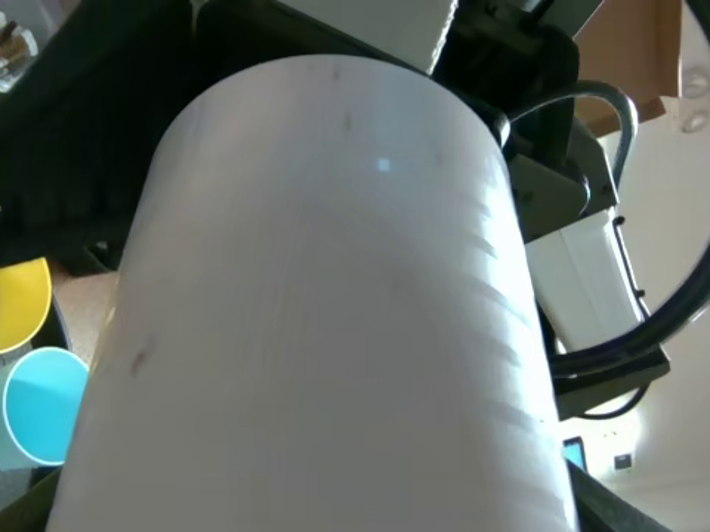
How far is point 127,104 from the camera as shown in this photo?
99 mm

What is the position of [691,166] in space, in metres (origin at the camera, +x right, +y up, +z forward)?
(1.693, 0.504, 2.536)

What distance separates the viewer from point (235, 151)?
66 mm

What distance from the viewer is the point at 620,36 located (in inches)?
30.94

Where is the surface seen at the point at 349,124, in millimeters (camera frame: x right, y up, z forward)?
(-1, 20, 68)

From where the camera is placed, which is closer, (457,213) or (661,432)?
(457,213)

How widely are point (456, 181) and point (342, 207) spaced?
0.067ft

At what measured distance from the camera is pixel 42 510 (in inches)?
2.23

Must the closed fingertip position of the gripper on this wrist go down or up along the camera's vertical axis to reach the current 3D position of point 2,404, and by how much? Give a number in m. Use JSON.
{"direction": "down", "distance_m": 0.049}

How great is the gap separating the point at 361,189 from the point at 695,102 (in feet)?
9.714

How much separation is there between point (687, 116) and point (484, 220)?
9.653 feet

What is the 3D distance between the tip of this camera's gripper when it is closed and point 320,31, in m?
0.084

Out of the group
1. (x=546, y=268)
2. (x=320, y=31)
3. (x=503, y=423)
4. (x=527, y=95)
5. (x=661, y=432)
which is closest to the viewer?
(x=503, y=423)

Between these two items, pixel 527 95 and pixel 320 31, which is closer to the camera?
pixel 320 31

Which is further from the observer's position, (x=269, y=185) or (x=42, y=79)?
(x=42, y=79)

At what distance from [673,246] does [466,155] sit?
313.4 cm

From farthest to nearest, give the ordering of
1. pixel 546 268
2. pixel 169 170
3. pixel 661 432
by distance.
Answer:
pixel 661 432 > pixel 546 268 > pixel 169 170

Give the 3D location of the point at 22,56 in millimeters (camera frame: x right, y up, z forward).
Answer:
(-319, 202, 435)

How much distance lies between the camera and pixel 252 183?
0.061m

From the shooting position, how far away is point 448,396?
47mm

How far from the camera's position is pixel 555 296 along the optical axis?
30.8 centimetres

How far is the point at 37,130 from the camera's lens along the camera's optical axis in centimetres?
8.3

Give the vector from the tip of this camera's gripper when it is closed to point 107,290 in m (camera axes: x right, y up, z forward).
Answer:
(-0.262, 0.007, 0.409)

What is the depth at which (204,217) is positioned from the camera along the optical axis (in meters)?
0.059

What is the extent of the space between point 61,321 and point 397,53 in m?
0.433

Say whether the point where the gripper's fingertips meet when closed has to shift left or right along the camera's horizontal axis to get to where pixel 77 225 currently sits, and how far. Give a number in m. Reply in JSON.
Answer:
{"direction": "left", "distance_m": 0.054}

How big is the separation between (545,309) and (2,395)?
1.125 ft
